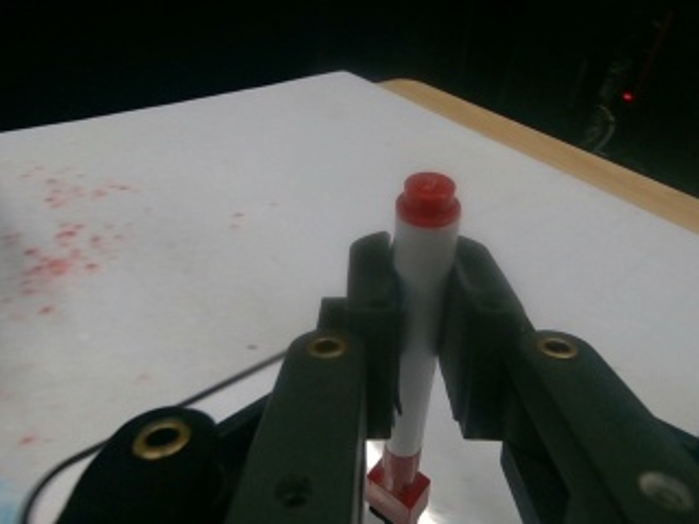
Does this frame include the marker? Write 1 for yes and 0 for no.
1

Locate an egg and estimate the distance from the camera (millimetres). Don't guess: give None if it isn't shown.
None

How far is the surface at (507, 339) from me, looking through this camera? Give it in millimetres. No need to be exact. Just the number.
74

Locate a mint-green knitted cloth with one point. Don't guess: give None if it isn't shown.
None

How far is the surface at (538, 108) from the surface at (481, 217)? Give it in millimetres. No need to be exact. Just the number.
1310

